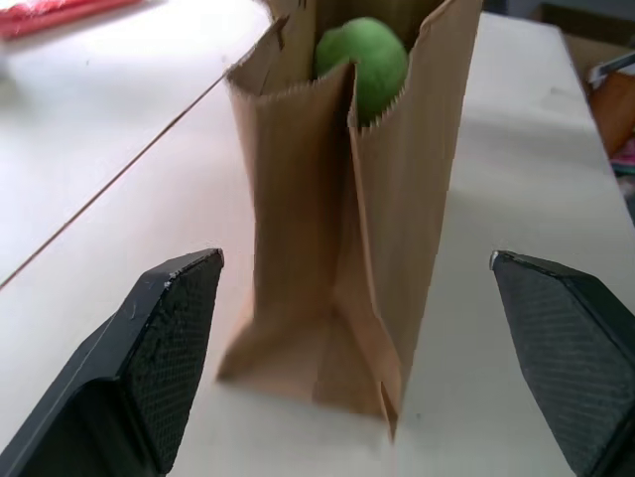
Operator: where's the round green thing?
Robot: It's inside the brown paper bag.
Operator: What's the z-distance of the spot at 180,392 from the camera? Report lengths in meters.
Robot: 0.072 m.
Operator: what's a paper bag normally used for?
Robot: Carrying groceries or other small items.
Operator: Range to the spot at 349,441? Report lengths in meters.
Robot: 0.177 m.
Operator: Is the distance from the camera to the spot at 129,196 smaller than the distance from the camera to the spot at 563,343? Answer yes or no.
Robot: No.
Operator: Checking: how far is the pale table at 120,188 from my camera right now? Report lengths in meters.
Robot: 0.270 m.
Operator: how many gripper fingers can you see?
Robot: There are two gripper fingers in view.
